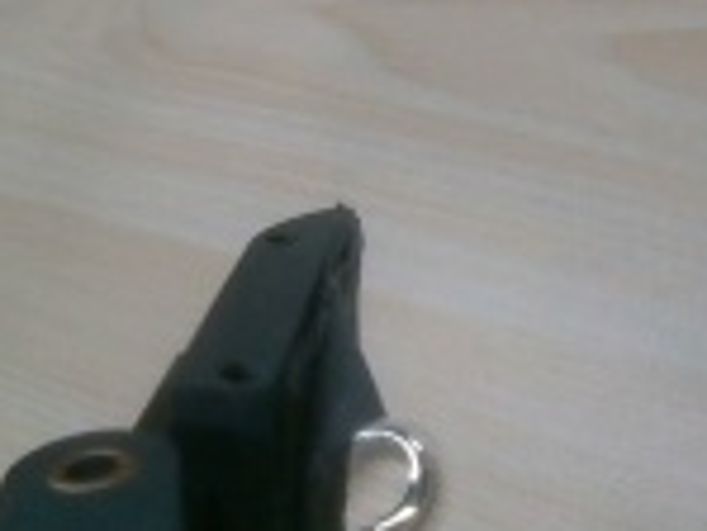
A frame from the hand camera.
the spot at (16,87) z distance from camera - 32.0 centimeters
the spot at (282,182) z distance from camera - 23.6 centimeters
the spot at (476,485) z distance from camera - 17.3 centimeters
